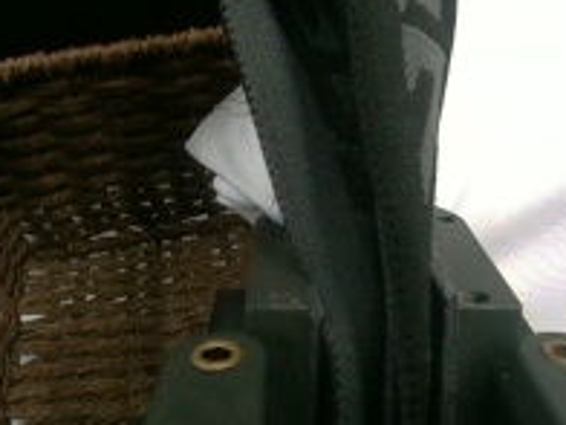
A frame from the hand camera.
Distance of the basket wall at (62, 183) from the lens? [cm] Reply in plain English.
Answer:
Along the camera's viewing axis, the basket wall at (62, 183) is 30.7 centimetres out.
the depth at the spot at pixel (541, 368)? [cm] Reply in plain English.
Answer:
Along the camera's viewing axis, the spot at pixel (541, 368) is 6.9 centimetres out.
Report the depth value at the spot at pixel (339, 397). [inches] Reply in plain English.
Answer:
The z-distance from the camera to the spot at pixel (339, 397) is 3.0 inches.
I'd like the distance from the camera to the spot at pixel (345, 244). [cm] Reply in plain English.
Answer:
From where the picture was taken, the spot at pixel (345, 244) is about 8.1 centimetres away.
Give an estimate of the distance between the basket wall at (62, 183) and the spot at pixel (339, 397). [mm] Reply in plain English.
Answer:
Measured point to point, the basket wall at (62, 183) and the spot at pixel (339, 397) are 260 millimetres apart.
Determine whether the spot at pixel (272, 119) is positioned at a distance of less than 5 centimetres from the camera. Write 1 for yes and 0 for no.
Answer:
0
